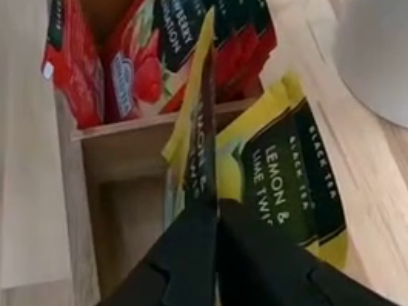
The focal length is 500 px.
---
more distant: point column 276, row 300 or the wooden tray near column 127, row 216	The wooden tray near column 127, row 216
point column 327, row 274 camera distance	71 mm
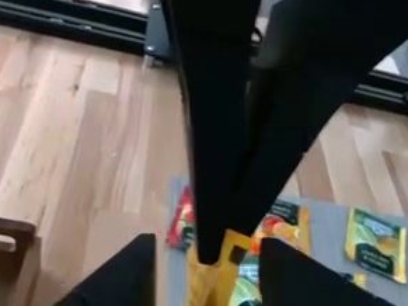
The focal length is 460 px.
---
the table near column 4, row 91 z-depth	499 mm
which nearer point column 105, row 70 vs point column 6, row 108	Point column 6, row 108
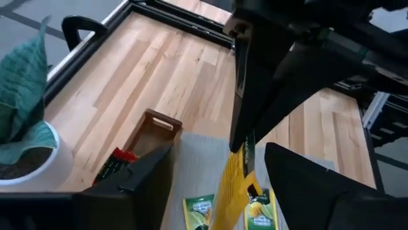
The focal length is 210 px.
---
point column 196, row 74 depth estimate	522 mm
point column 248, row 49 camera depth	107 mm
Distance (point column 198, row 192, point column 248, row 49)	320 mm
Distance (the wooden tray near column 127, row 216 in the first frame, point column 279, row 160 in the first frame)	82 mm
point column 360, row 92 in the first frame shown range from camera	241 mm
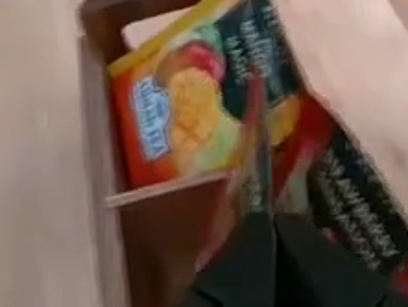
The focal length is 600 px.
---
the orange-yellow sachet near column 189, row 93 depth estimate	204 mm
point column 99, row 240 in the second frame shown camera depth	405 mm
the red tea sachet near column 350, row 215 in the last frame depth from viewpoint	148 mm
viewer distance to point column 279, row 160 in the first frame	150 mm
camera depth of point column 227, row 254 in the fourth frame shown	86 mm
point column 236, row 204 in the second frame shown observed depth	112 mm
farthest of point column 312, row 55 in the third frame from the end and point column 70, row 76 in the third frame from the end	Point column 70, row 76 in the third frame from the end
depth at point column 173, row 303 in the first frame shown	62 mm
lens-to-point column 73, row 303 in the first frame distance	193 mm
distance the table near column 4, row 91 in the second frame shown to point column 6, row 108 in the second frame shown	27 mm
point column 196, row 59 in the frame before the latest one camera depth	548 mm
